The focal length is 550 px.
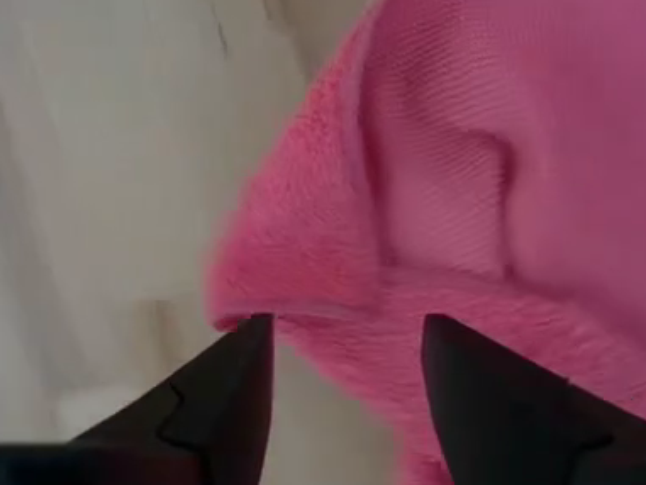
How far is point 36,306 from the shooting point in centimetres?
20.3

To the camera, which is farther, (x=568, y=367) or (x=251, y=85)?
(x=251, y=85)

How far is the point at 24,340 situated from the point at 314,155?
0.464ft

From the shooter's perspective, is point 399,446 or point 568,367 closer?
point 568,367

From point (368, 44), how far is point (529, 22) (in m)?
0.041

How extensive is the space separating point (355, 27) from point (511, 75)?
4.6 cm

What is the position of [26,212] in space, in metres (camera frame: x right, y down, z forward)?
(-0.110, -0.011, 0.199)

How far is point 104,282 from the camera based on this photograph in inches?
7.60

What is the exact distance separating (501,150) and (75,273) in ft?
0.492

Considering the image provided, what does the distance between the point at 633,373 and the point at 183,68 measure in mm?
155

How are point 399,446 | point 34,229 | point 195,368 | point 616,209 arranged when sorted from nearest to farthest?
1. point 195,368
2. point 616,209
3. point 399,446
4. point 34,229

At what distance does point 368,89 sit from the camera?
148mm

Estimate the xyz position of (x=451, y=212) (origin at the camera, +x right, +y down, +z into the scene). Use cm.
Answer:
(3.5, -0.8, 15.0)

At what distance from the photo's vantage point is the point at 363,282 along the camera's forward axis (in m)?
0.155

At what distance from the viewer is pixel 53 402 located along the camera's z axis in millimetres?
207

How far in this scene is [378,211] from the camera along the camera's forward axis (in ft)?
0.507

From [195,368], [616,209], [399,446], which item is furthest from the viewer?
[399,446]

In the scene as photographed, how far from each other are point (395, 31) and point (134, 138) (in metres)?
0.092

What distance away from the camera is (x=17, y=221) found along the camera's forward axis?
20.1 cm

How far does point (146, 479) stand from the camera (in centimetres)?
4.2

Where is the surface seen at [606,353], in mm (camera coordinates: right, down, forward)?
(71, 28, 139)

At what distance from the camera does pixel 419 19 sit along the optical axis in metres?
0.146
